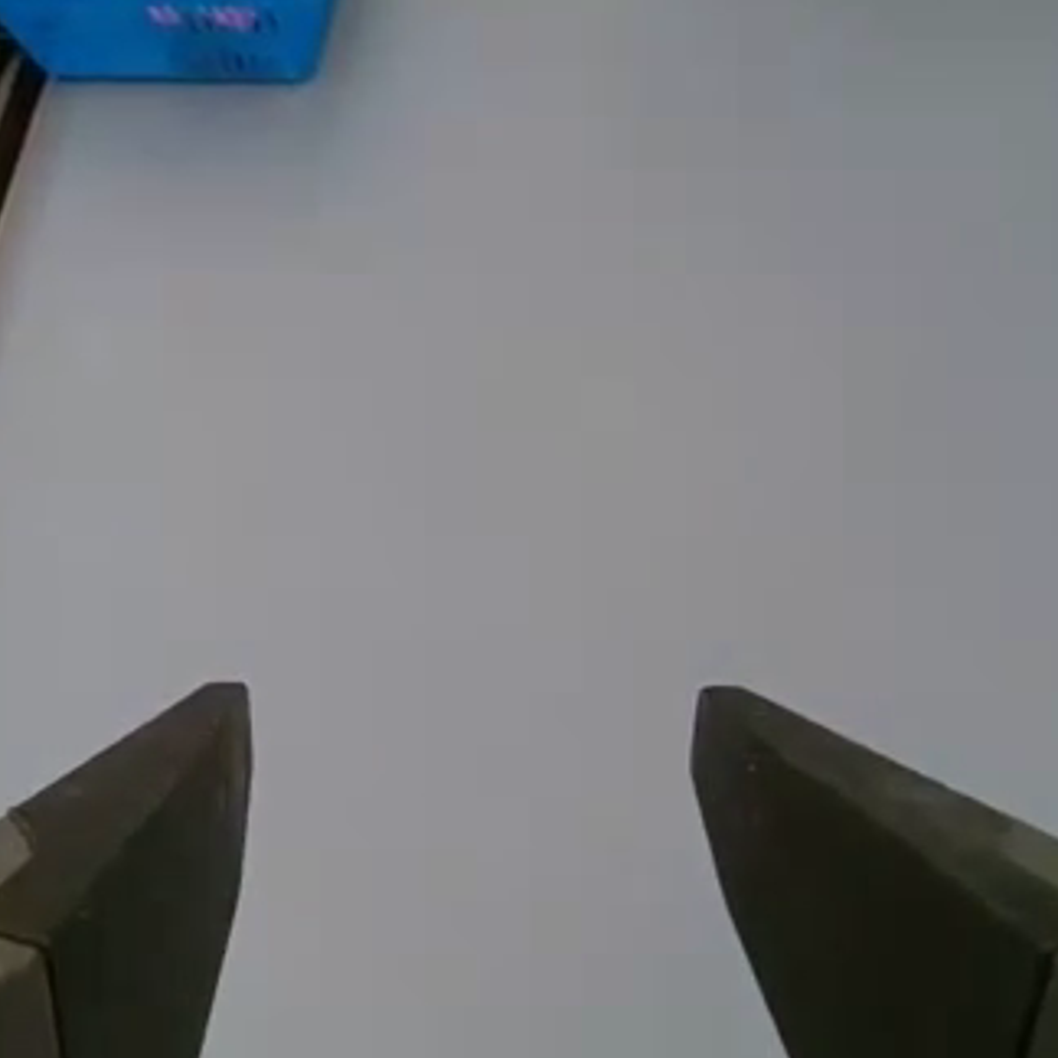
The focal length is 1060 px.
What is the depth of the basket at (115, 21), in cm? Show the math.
Physical size ≈ 13.7 cm
Edge pixels: (1, 21), (328, 21)
Size in the image = 328 − 1 = 327 px
Depth = focal length × physical size ÷ size in the image = 1060 × 13.7 ÷ 327 = 44.4 cm
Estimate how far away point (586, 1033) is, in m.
0.279
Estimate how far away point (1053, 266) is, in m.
0.348
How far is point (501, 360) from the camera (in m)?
0.373
